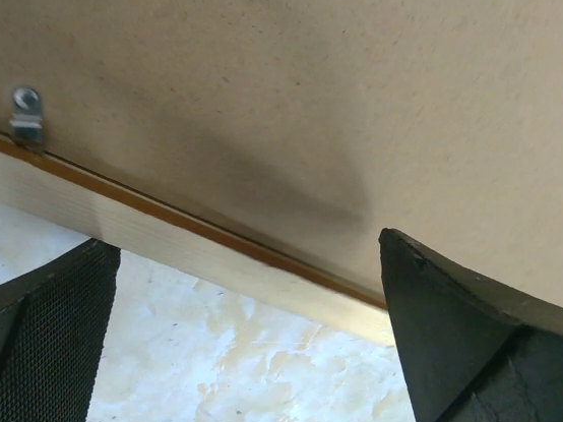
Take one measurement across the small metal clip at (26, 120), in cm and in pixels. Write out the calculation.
Actual size ≈ 1.9 cm
Edge pixels: (25, 86), (27, 148)
Apparent size = √((27 − 25)² + (148 − 86)²) = 62 px
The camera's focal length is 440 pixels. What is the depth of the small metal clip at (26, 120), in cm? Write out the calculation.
Depth = focal length × actual size ÷ apparent size = 440 × 1.9 ÷ 62 = 13.5 cm
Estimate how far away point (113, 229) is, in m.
0.146
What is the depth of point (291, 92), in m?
0.137
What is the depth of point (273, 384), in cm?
20.4
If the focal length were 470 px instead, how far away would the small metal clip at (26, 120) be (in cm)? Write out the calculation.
Depth = focal length × actual size ÷ apparent size = 470 × 1.9 ÷ 62 = 14.4 cm
